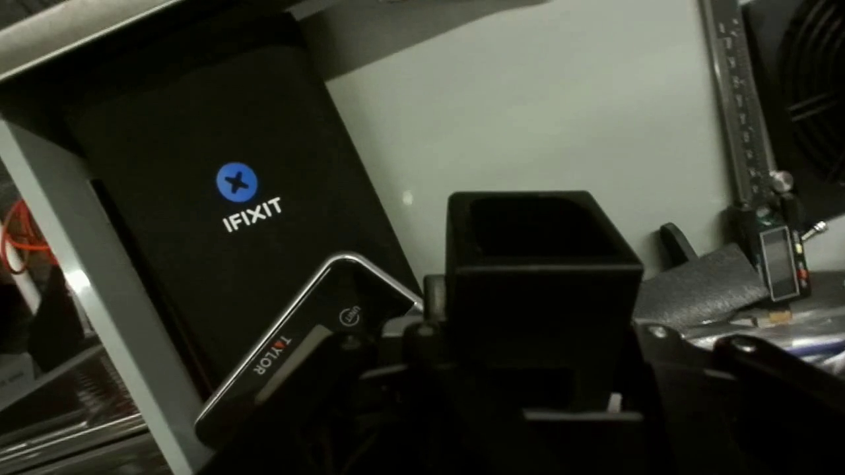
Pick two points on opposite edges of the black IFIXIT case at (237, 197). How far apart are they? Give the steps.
Physical size ≈ 15.0 cm
Endpoints: (162, 35), (287, 302)
Size in pixels = √((287 − 162)² + (302 − 35)²) = 295 px
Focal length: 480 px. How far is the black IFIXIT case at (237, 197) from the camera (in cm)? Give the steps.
Distance from the camera = focal length × physical size / size in pixels = 480 × 15.0 / 295 = 24.4 cm
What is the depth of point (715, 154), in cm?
27.5
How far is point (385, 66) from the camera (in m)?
0.273
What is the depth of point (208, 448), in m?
0.282
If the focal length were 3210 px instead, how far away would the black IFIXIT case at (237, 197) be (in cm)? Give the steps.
Distance from the camera = focal length × physical size / size in pixels = 3210 × 15.0 / 295 = 163.2 cm
